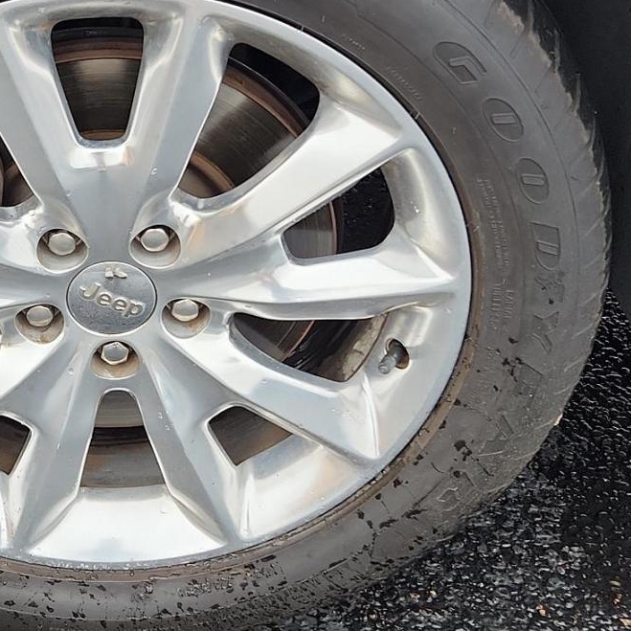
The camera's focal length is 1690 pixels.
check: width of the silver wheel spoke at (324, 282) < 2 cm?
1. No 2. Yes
1. No
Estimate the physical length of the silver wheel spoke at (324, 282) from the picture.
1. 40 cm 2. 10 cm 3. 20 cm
3. 20 cm
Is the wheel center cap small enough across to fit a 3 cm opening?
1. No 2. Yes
1. No
